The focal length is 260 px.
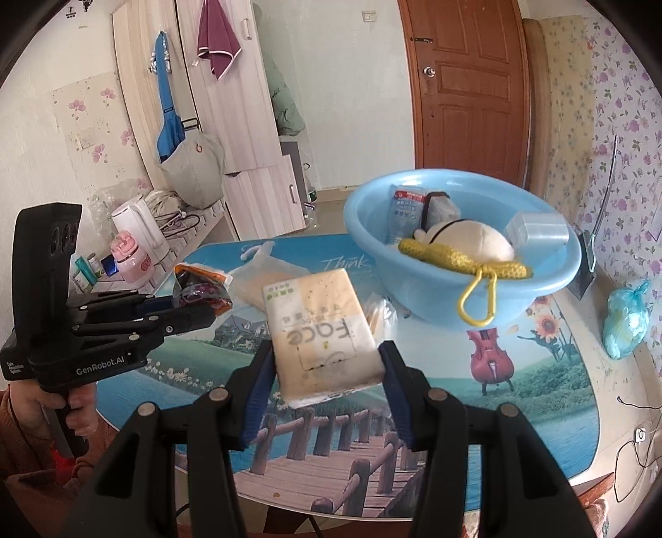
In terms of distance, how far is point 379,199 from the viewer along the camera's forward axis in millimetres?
297

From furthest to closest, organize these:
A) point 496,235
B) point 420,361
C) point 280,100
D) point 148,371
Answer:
point 280,100 > point 148,371 > point 420,361 > point 496,235

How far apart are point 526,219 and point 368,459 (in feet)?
0.757

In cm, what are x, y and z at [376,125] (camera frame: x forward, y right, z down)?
(138.5, 30.8, -98.0)

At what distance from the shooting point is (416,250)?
0.183m

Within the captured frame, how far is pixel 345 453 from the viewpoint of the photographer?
0.515ft

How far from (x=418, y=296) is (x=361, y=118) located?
1.560 m

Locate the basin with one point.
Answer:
(455, 298)

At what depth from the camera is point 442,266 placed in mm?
159

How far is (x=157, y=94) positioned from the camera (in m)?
0.688

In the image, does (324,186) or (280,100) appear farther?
(324,186)

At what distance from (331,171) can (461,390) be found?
169.3cm

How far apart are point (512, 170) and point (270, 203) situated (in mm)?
1697

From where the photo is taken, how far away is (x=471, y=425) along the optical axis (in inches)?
2.44

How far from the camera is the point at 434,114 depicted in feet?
4.127

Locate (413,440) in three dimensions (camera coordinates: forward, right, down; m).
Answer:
(0.062, 0.026, 0.049)

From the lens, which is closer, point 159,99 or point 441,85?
point 159,99

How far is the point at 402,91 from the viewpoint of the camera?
120.0cm
